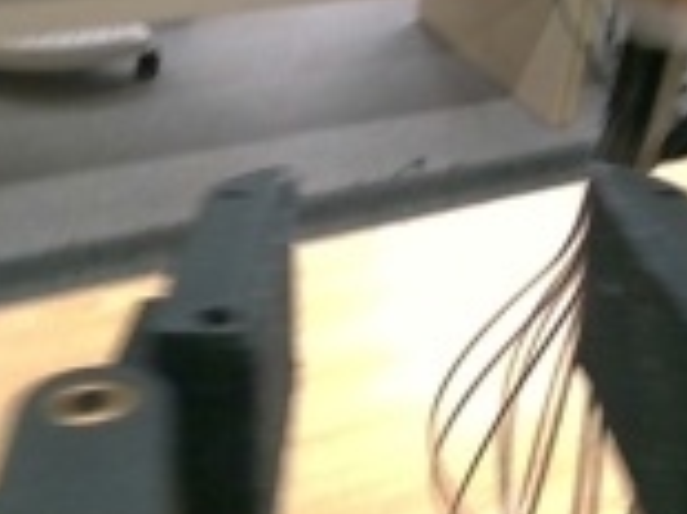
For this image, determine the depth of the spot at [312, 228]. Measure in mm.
1563 millimeters
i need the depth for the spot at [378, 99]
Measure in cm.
192.6 centimeters
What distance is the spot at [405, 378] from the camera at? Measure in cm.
47.1 centimeters
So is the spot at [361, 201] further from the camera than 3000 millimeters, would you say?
no
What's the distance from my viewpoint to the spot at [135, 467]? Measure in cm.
6.1 centimeters
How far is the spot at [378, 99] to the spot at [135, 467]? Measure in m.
1.896 meters
